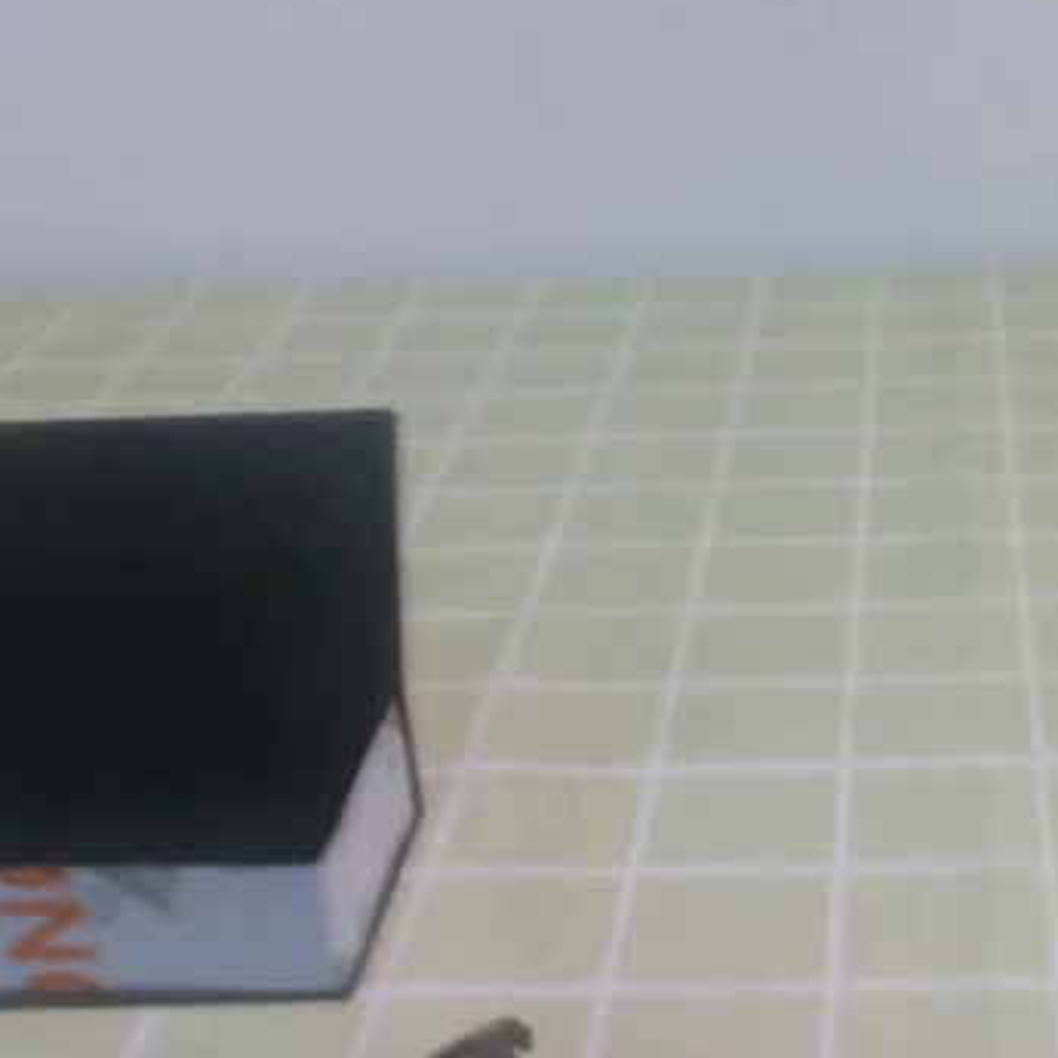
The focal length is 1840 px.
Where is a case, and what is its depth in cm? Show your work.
Position in the image: (127, 653)
Edges: (123, 419), (137, 1000)
Span in the image = √((137 − 123)² + (1000 − 419)²) = 581 px
Physical span ≈ 13.1 cm
Distance = focal length × physical span / span in the image = 1840 × 13.1 / 581 = 41.5 cm
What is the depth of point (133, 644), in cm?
43.0
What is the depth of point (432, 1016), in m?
0.39
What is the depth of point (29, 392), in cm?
68.6
